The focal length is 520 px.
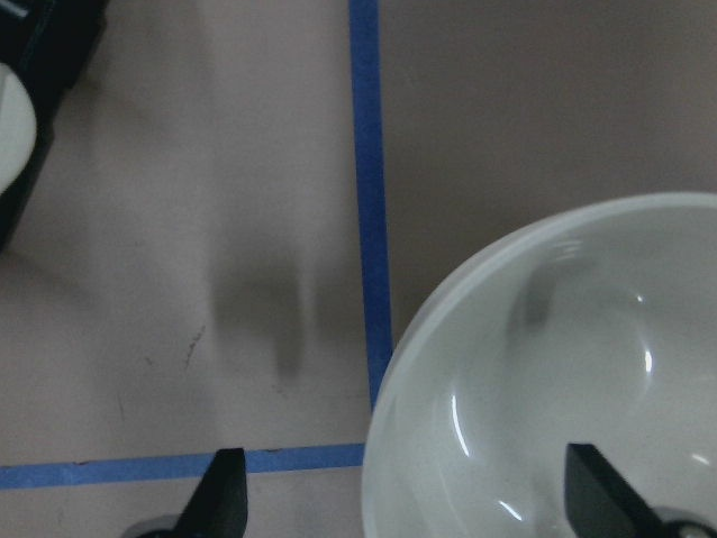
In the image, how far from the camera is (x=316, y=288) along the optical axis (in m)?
0.20

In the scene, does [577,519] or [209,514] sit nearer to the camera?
[209,514]

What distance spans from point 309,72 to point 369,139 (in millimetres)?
30

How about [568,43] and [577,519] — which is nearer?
[577,519]

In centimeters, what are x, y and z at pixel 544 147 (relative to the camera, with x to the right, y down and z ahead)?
(6.7, -4.4, 18.8)

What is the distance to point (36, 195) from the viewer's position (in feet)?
0.60

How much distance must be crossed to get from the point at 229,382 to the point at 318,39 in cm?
12.9

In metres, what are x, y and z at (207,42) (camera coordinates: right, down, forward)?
(-0.051, -0.077, 0.177)

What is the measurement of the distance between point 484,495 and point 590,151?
0.445 feet

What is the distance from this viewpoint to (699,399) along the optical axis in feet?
0.67

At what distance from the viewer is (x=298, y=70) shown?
17.9 centimetres

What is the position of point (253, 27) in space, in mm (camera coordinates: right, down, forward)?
(-35, -82, 176)

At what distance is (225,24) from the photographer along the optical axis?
0.18 m

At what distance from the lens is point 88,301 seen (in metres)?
0.19

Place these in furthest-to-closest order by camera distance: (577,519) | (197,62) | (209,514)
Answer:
1. (197,62)
2. (577,519)
3. (209,514)

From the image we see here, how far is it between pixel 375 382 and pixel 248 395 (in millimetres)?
49

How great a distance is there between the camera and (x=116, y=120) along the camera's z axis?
0.18m

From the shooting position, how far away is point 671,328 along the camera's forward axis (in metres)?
0.20

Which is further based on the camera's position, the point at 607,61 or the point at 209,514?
the point at 607,61

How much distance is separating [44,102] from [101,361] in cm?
9.3

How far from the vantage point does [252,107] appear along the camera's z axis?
18.1 centimetres

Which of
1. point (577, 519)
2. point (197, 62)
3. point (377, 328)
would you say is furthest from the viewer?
point (377, 328)

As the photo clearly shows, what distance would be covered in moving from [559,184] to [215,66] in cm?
12.9
